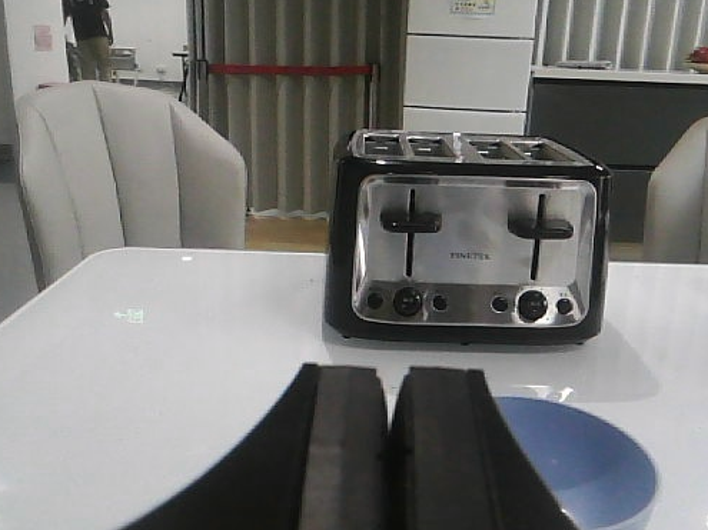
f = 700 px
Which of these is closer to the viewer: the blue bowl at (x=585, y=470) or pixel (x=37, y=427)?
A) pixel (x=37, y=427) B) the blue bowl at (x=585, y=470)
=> B
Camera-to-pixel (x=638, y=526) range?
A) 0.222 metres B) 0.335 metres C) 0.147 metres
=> B
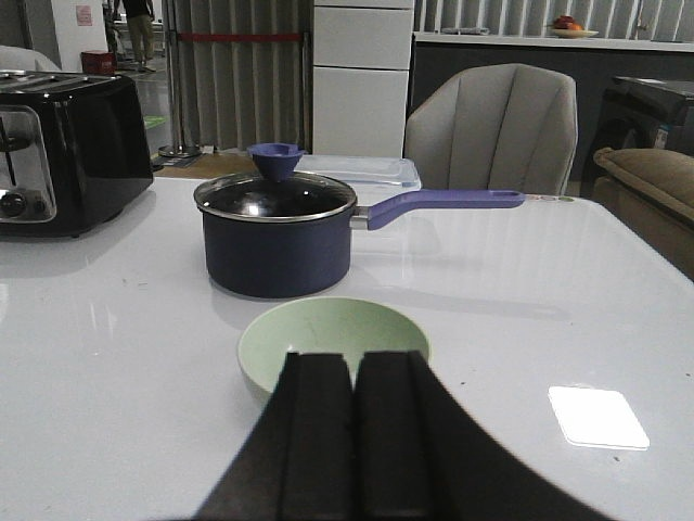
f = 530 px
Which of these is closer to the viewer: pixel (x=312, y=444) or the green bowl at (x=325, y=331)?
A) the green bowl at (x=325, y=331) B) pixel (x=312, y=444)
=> B
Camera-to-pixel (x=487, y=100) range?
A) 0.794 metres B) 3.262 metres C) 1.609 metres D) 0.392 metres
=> C
